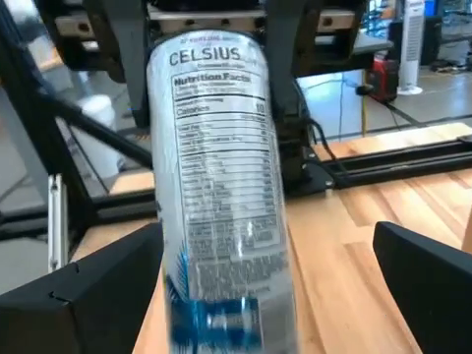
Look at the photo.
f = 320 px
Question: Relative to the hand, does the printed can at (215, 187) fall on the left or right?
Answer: left

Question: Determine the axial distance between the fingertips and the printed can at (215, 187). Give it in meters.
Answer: 0.020m

